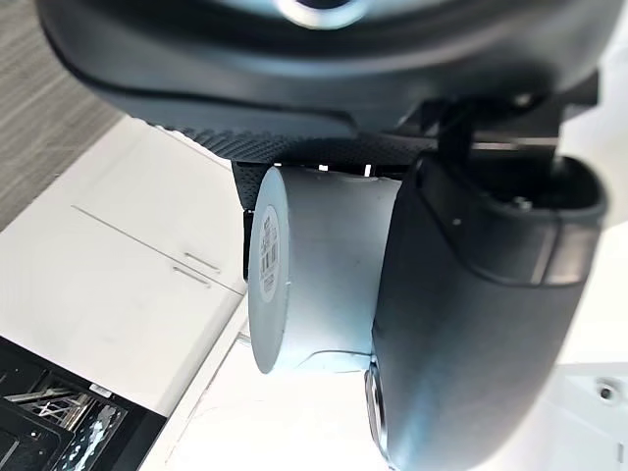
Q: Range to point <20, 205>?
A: 949 millimetres.
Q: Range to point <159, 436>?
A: 849 millimetres.
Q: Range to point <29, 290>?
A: 882 millimetres.
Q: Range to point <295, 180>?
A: 82 millimetres.
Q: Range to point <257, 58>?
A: 40 millimetres.
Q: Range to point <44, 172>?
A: 978 millimetres.
